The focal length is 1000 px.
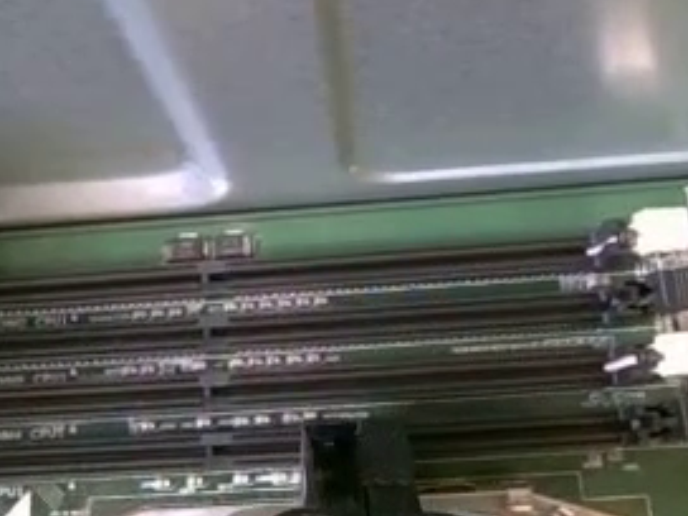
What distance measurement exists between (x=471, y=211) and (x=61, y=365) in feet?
0.264

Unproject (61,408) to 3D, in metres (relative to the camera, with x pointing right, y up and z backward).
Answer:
(-0.051, -0.027, -0.182)

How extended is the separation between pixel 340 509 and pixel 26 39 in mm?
72

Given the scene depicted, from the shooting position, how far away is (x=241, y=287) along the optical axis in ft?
0.608

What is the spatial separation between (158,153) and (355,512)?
0.236 ft

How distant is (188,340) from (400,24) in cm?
8.3

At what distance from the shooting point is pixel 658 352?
0.165 metres

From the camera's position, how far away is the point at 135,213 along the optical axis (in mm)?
189

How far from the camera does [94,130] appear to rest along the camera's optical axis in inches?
6.23

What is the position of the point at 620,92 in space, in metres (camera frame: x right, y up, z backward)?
(0.041, 0.025, -0.151)

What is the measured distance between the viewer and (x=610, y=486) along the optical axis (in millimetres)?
177

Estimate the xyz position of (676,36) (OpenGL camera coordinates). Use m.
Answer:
(0.044, 0.029, -0.133)

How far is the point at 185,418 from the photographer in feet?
0.592

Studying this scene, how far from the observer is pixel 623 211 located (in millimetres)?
184

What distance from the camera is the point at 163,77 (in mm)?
136

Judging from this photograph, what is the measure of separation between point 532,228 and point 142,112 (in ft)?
0.245

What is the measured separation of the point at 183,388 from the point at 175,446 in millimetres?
10

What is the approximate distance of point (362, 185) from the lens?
0.596 feet
